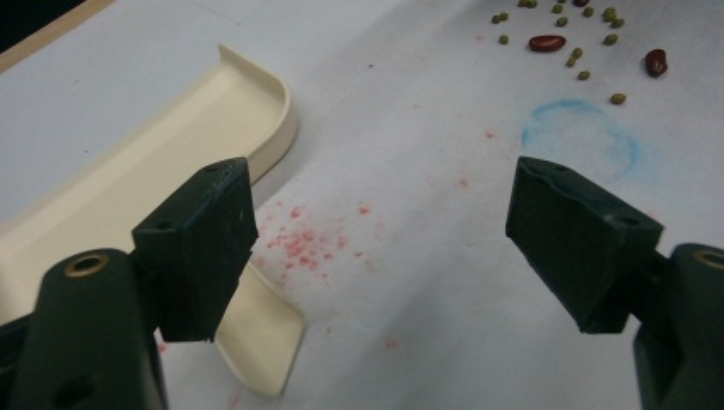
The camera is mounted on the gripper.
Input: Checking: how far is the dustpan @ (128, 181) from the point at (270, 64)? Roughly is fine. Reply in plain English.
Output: The actual distance between the dustpan @ (128, 181) and the point at (270, 64) is close to 11 centimeters.
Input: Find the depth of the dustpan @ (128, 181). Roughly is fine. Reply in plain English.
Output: Relative to the camera, the dustpan @ (128, 181) sits at a depth of 21 centimeters.
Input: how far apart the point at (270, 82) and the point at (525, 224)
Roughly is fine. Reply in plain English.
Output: The estimated distance from the point at (525, 224) to the point at (270, 82) is 16 centimeters.
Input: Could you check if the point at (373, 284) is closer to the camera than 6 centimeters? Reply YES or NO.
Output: NO
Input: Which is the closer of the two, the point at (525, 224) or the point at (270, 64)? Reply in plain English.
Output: Comparing the point at (525, 224) and the point at (270, 64), the smaller distance from the camera belongs to the point at (525, 224).
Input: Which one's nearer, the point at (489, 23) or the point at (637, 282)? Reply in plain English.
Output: Of the point at (637, 282) and the point at (489, 23), the one nearer the lens is the point at (637, 282).
